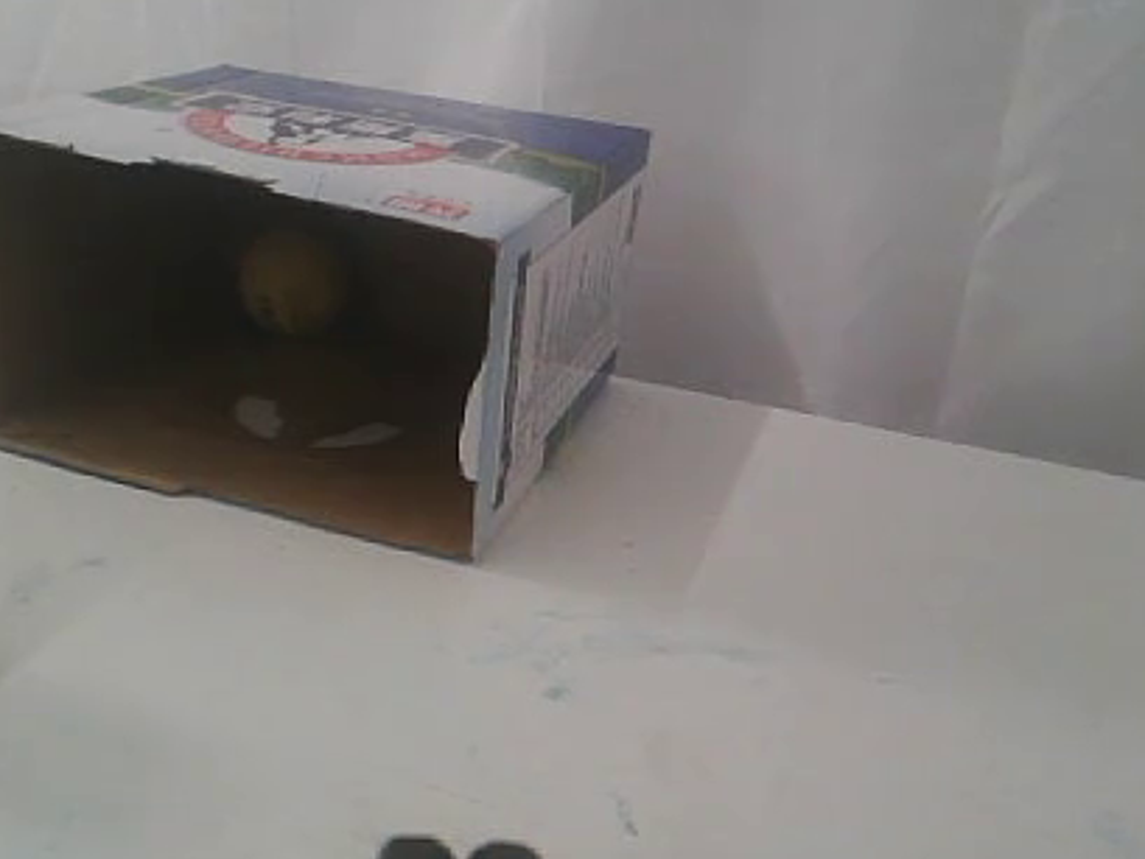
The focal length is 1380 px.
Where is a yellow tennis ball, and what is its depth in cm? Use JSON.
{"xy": [295, 275], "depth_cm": 72.7}
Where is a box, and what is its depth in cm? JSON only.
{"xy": [113, 211], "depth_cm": 66.4}
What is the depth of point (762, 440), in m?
0.691
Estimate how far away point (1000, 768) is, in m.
0.465
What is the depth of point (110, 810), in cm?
41.1
